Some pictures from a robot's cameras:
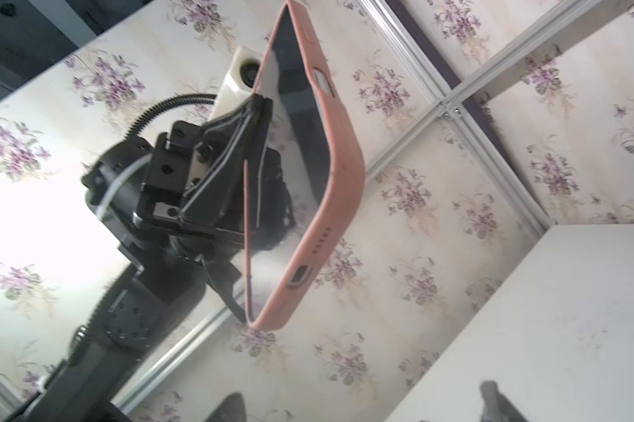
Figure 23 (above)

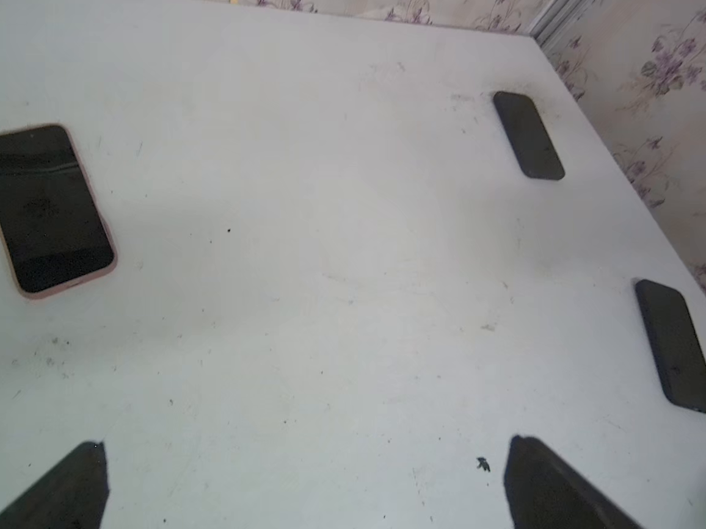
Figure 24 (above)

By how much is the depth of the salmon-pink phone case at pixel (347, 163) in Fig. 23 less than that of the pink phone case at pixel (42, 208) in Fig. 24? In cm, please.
24.9 centimetres
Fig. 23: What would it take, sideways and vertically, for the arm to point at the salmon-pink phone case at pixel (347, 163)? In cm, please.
0.2 centimetres left and 5.4 centimetres up
